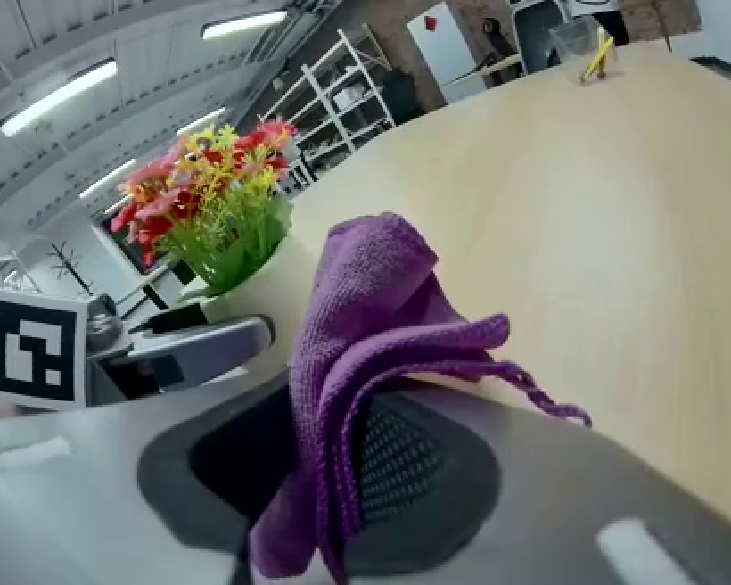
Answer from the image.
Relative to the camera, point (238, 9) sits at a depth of 193 centimeters.
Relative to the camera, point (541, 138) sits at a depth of 31 centimeters.
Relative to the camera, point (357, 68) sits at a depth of 289 centimeters.
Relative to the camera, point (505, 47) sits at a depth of 193 centimeters.
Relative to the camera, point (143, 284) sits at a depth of 179 centimeters.
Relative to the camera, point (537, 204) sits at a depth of 22 centimeters.
